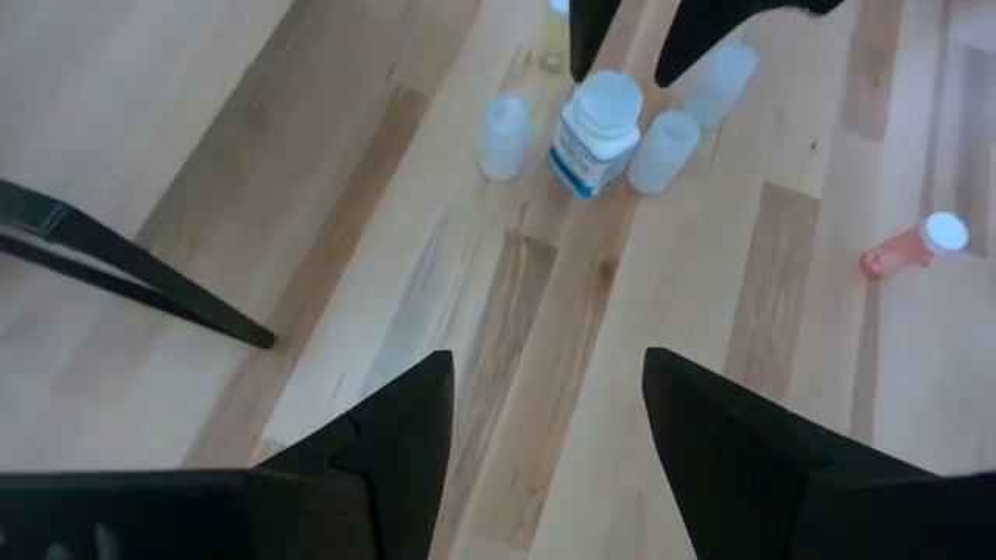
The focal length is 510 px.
After a quarter turn clockwise of the image, which of the white labelled bottle at 673,137 or the small yellow bottle at 554,44 lies closer to the right edge?

the small yellow bottle

In the picture, is moving to the white labelled bottle at 673,137 from the centre a move towards or away from the left edge?

away from

Scanning this photo from top to bottom, which of the white medicine bottle at 596,137 or the small yellow bottle at 554,44 do you reach last?

the white medicine bottle

